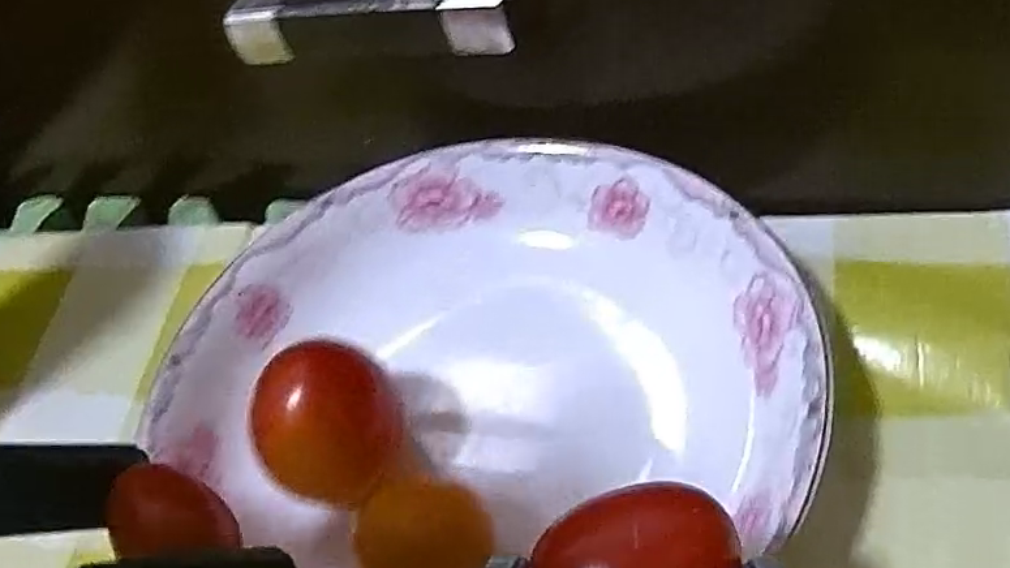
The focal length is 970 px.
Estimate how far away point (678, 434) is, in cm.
25.9
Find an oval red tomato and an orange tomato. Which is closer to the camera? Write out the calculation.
Oval red tomato: pixel (171, 508), depth ≈ 17.8 cm
Orange tomato: pixel (425, 541), depth ≈ 22.0 cm
Comparison: 17.8 < 22.0
Closer to the camera: oval red tomato
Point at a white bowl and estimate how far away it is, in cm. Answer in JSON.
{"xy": [568, 284], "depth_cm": 29.4}
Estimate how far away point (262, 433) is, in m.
0.24
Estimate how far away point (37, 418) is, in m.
0.30
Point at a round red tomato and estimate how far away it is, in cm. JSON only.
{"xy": [323, 417], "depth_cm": 23.5}
